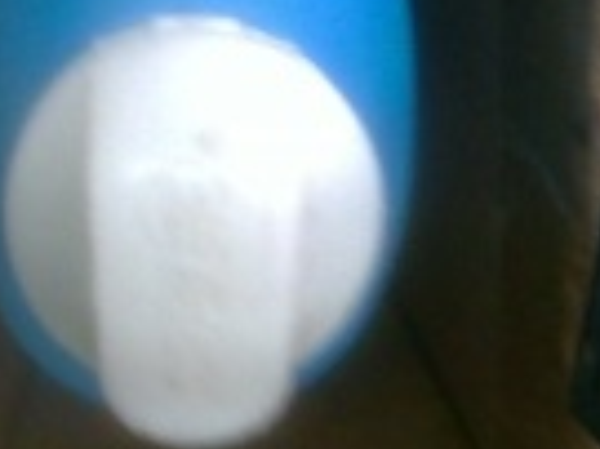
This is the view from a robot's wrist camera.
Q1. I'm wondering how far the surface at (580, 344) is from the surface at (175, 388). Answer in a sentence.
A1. The surface at (580, 344) lies at a distance from the surface at (175, 388) of about 1.7 in.

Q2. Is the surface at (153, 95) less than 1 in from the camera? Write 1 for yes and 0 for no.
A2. 0

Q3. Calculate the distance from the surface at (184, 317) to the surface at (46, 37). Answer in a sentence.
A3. Taking depth into account, the surface at (184, 317) and the surface at (46, 37) are 1.0 in apart.

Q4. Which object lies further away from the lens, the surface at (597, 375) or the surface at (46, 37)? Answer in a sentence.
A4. Between the surface at (46, 37) and the surface at (597, 375), the one that lies farther from the camera is the surface at (597, 375).

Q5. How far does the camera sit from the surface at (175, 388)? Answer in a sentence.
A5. The camera sees the surface at (175, 388) at a depth of 3.3 in.

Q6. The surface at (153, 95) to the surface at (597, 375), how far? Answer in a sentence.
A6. The distance from the surface at (153, 95) to the surface at (597, 375) is 2.0 in.

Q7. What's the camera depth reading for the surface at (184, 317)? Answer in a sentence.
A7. As far as I can tell, the surface at (184, 317) is 3.2 in from the camera.

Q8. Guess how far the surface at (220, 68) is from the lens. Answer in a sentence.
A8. In camera coordinates, the surface at (220, 68) has a depth of 3.2 in.

